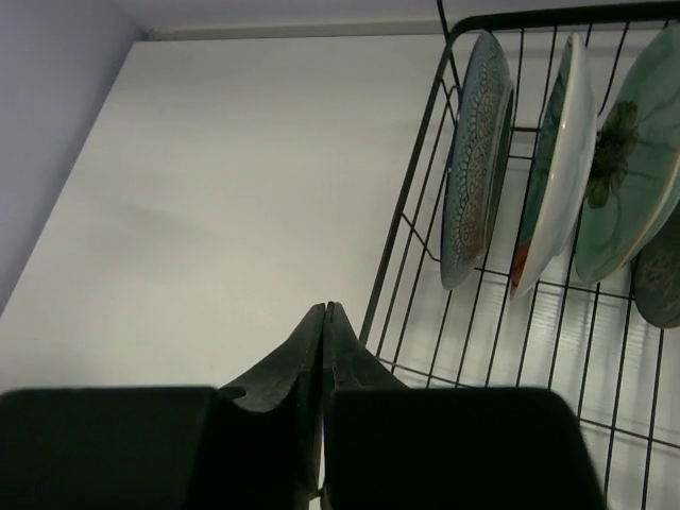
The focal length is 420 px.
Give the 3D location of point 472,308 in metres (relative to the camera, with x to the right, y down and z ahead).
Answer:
(0.134, 0.052, 0.431)

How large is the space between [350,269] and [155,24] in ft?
2.176

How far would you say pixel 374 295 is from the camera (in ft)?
1.063

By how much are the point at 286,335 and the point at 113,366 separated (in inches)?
10.15

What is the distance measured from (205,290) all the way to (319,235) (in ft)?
0.552

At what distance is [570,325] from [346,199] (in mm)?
281

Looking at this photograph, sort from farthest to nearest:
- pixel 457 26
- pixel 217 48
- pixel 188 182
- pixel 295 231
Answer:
pixel 217 48
pixel 188 182
pixel 295 231
pixel 457 26

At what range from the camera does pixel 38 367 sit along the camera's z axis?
23.58 inches

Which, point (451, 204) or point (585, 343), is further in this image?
point (585, 343)

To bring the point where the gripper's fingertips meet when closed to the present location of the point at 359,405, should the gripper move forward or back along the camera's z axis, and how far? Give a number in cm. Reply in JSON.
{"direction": "back", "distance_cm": 11.6}

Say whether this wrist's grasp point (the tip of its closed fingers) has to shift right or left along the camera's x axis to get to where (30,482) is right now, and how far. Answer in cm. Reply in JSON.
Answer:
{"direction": "left", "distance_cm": 1.7}

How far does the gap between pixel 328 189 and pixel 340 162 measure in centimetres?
4.1

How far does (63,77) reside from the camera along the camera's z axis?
718 millimetres

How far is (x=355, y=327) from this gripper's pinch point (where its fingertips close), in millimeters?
322

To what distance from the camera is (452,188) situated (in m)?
0.274

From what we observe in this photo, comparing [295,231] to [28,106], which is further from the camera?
[28,106]

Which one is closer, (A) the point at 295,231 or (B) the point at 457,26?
(B) the point at 457,26

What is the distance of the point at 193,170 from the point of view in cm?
62.7

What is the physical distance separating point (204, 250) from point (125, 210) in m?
0.179

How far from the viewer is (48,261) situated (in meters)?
0.668

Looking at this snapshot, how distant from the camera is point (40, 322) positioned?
2.061 feet

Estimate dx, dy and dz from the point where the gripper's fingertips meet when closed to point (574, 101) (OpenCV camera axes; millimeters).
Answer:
(144, -113, 100)

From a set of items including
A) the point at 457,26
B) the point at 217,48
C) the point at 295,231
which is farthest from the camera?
the point at 217,48

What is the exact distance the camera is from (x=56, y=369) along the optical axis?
0.586 metres

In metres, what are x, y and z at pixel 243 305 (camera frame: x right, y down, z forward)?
(-0.122, 0.059, 0.522)

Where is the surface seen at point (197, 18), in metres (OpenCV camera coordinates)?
(-0.258, -0.426, 0.739)

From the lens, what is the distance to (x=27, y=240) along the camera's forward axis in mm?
715
